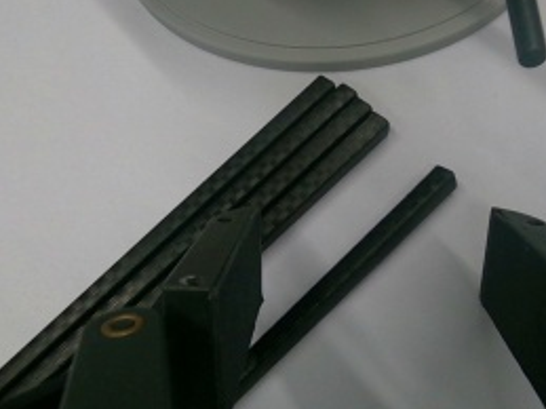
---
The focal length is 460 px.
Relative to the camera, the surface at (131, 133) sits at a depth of 14.2 cm.
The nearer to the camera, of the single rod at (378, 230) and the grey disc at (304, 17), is the single rod.
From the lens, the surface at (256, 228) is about 9.2 cm away.
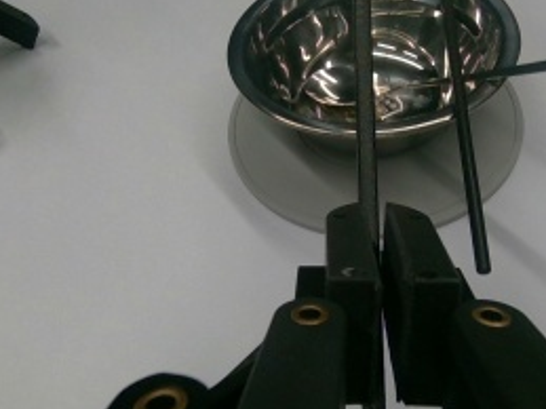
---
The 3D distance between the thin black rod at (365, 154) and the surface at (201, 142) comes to 16.7 cm.
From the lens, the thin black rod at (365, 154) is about 11.3 cm away.
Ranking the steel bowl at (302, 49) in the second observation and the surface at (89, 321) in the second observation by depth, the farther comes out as the steel bowl at (302, 49) in the second observation.
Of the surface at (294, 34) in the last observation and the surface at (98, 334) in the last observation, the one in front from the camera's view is the surface at (98, 334) in the last observation.
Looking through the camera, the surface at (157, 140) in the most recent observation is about 27.3 cm away.
